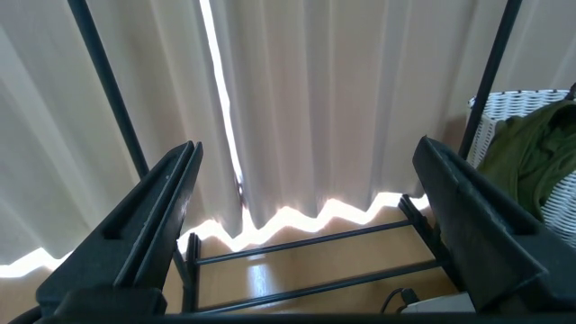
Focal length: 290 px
<question>Tell me how far it is between the surface at <266, 244> and the surface at <384, 53>.</question>
<answer>651 millimetres</answer>
<question>Estimate how far from the lens the surface at <520, 15> is.</question>
<answer>724 millimetres</answer>
<question>Distance of the surface at <261, 247> from the lens?</question>
<answer>933 millimetres</answer>
<question>Checking: how far is the surface at <565, 172> from my camera right now?</question>
<answer>498 millimetres</answer>
<question>How much is the distance from the surface at <520, 15> to the surface at <261, 247>?</question>
<answer>941 millimetres</answer>
<question>distance from the surface at <310, 85> to the surface at <565, 172>?</question>
<answer>524 millimetres</answer>
<question>How far is the surface at <384, 53> from me, looking through this camera?</question>
<answer>718 millimetres</answer>
<question>what is distance of the surface at <266, 244> to the camera</question>
<answer>938 millimetres</answer>
